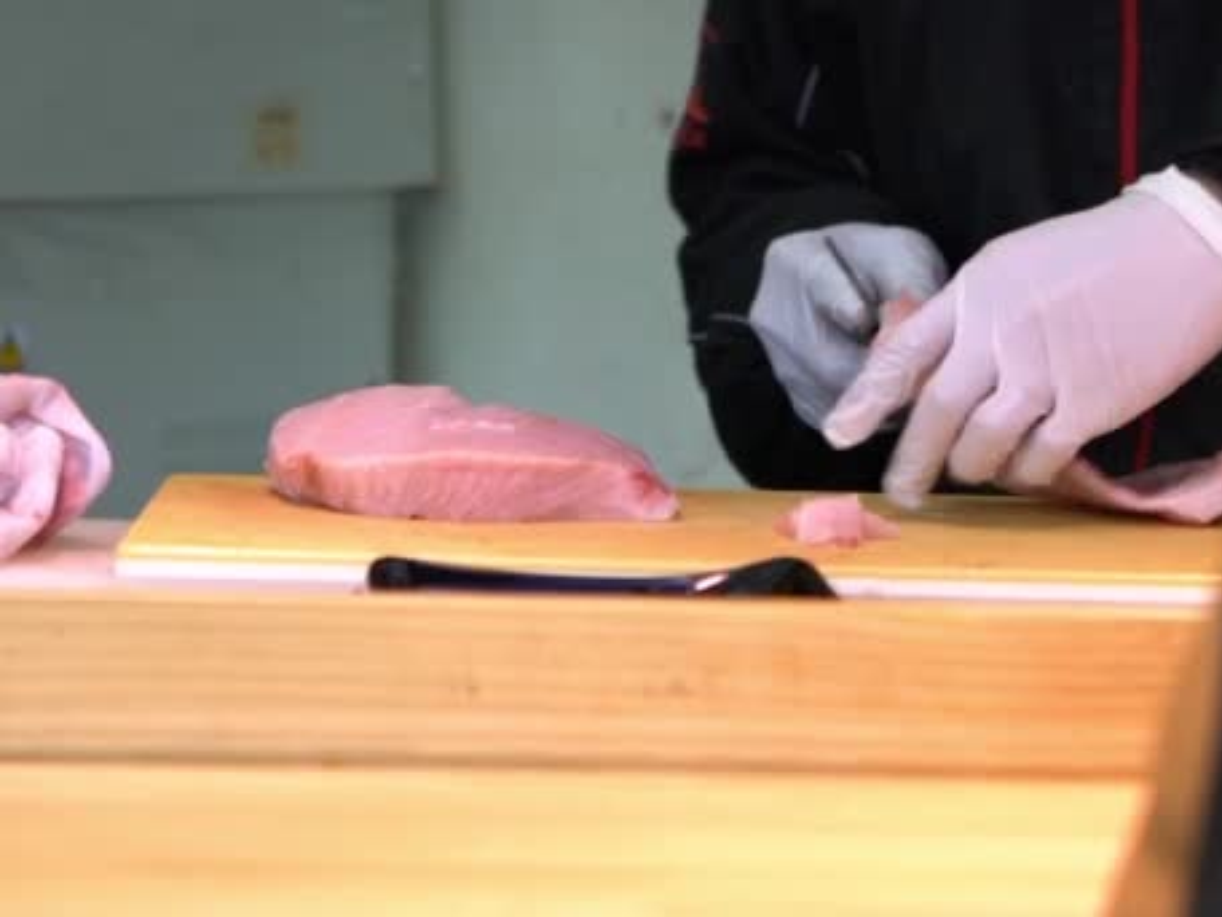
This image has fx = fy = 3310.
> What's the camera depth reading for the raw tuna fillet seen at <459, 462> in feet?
about 4.2 feet
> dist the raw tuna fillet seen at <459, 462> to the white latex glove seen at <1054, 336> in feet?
about 0.8 feet
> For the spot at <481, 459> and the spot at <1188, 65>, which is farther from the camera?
the spot at <1188, 65>
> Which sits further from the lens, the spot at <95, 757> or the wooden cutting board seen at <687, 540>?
the wooden cutting board seen at <687, 540>
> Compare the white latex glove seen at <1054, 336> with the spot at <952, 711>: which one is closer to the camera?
the spot at <952, 711>
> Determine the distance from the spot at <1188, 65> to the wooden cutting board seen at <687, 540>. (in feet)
about 1.2 feet
